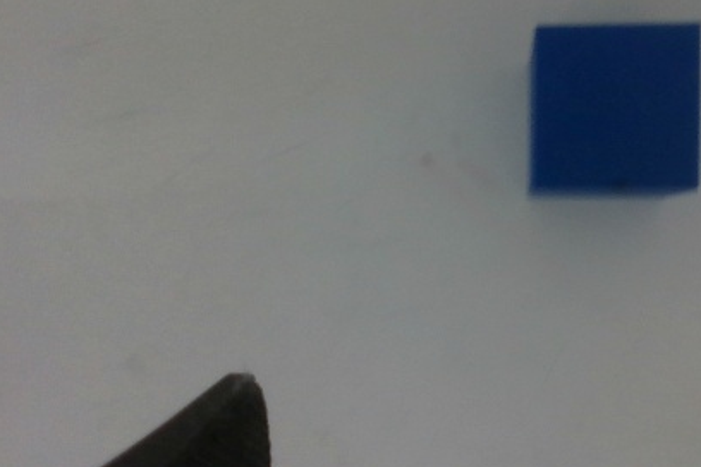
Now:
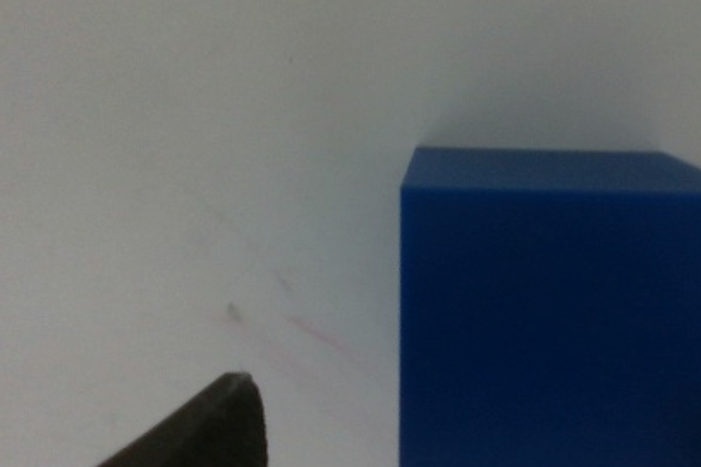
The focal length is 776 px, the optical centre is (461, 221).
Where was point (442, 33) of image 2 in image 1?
[542, 16]
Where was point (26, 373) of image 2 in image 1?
[295, 221]
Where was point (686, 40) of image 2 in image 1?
[680, 15]
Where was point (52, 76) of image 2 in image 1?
[325, 48]
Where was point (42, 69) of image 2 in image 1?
[320, 44]
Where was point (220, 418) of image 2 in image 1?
on the gripper
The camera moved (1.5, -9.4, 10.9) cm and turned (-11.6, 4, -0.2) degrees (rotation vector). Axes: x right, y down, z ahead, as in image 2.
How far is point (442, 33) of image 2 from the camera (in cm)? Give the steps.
In image 1: (542, 16)
Lens distortion: small
Corrected for the turn = (542, 16) rotated by (11.6, -4, 0.2) degrees = (493, -162)
Shift in y = -162 - 33 = -195 px
Pixels from centre = -162 - 221 = -383 px
Depth = (focal length * move down - pixels from centre * move ahead) / shift = (776 * (-9.4) - (-383) * 10.9) / (-195) = (-7294.4 - (-4174.7)) / (-195) = -3119.7 / (-195) = 16.0 cm
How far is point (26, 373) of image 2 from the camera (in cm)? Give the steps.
In image 1: (295, 221)
Lens distortion: small
Corrected for the turn = (295, 221) rotated by (11.6, -4, 0.2) degrees = (233, 59)
Shift in y = 59 - 373 = -314 px
Pixels from centre = 59 - 221 = -162 px
Depth = (focal length * move down - pixels from centre * move ahead) / shift = (776 * (-9.4) - (-162) * 10.9) / (-314) = (-7294.4 - (-1765.8)) / (-314) = -5528.6 / (-314) = 17.6 cm
